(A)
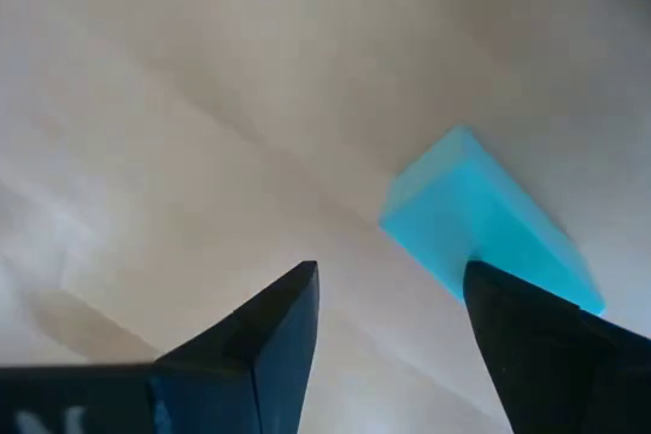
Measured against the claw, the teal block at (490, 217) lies right.
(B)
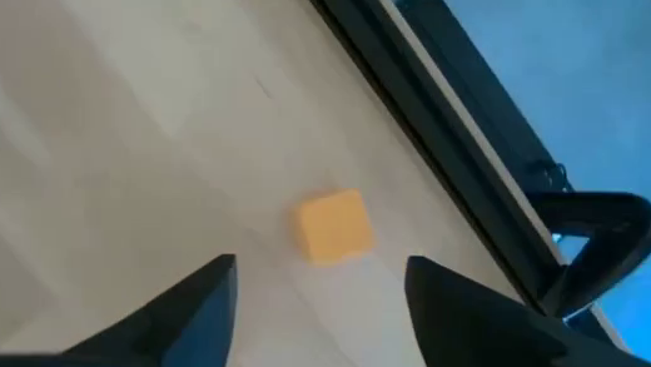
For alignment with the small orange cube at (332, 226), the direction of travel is right.
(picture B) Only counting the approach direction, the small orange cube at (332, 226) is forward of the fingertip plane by seventy-seven millimetres.
